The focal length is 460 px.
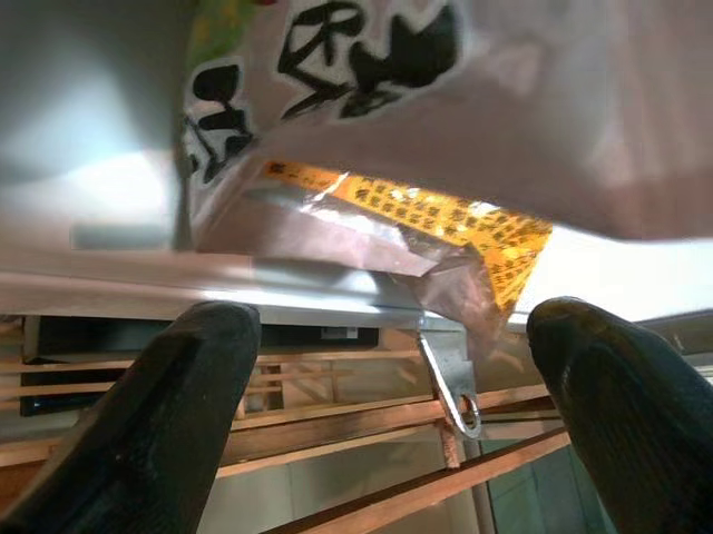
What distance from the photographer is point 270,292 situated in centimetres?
13.6

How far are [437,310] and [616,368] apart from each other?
0.293 ft

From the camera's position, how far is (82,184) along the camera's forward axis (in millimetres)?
95

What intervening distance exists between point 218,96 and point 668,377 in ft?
0.29

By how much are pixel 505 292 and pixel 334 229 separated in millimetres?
58

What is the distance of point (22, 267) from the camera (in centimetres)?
9.8

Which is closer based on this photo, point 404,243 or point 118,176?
point 118,176

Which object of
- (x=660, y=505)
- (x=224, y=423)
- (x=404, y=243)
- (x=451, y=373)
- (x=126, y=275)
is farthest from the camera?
(x=451, y=373)

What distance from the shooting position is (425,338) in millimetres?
203

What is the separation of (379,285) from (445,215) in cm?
5.5

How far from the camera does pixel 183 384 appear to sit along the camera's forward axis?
0.07 metres

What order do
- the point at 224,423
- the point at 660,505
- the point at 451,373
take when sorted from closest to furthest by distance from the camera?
the point at 660,505, the point at 224,423, the point at 451,373

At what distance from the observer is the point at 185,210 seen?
0.342 feet

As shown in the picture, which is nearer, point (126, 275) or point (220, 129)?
point (220, 129)

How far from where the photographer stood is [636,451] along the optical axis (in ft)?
0.22

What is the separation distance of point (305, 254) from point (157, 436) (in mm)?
73

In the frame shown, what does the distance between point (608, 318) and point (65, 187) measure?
0.11 meters

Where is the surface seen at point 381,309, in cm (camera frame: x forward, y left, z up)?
(17.3, -0.8, -1.5)

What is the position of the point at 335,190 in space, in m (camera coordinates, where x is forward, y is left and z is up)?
(0.104, 0.006, 0.019)

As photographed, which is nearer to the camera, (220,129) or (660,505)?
(660,505)

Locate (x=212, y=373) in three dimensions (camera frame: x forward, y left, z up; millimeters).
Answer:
(76, 25, -17)

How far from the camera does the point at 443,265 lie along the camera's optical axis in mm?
143

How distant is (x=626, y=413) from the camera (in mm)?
69
